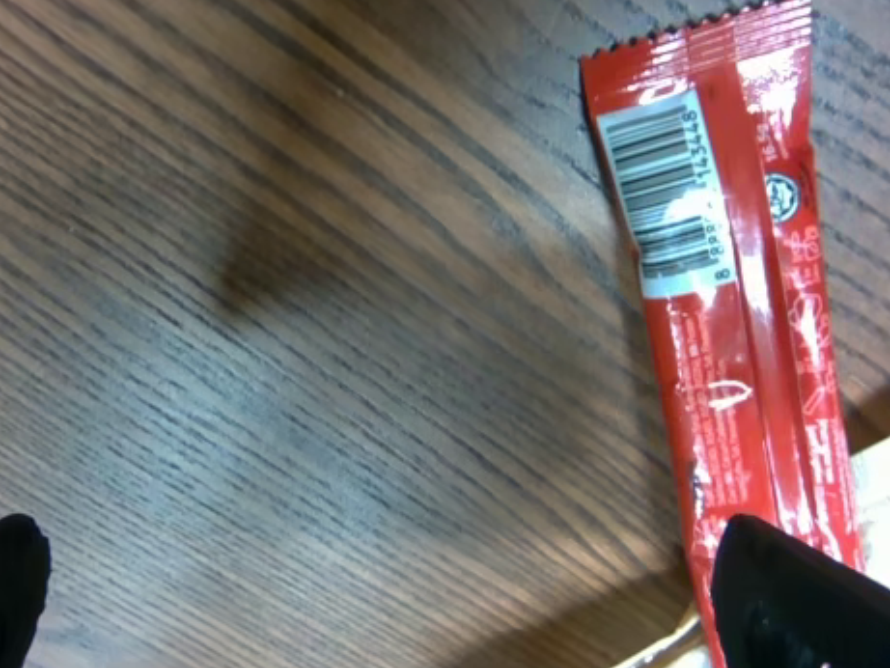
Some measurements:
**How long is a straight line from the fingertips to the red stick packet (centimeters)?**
9 cm.

